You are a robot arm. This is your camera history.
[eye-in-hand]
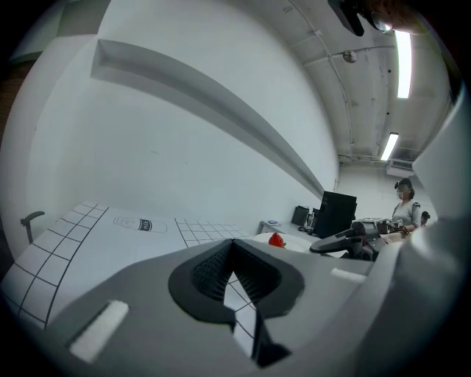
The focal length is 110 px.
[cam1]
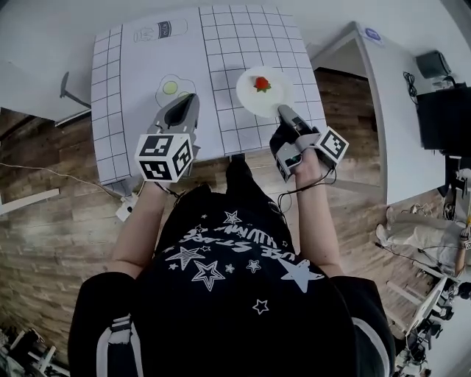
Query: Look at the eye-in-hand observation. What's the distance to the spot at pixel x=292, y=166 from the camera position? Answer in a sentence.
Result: From the look of it, the spot at pixel x=292, y=166 is 1230 millimeters from the camera.
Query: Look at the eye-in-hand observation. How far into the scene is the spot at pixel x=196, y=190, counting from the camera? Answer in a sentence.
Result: Seen from the camera, the spot at pixel x=196, y=190 lies at a depth of 608 millimeters.
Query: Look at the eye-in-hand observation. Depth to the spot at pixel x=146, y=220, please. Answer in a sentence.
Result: Along the camera's viewing axis, the spot at pixel x=146, y=220 is 360 millimeters out.
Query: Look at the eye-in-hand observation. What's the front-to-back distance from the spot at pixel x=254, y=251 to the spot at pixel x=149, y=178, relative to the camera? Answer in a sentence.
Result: Seen from the camera, the spot at pixel x=149, y=178 lies further off than the spot at pixel x=254, y=251 by about 371 millimeters.
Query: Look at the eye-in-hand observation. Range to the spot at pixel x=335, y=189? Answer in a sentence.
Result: The estimated depth of the spot at pixel x=335, y=189 from the camera is 3202 millimeters.
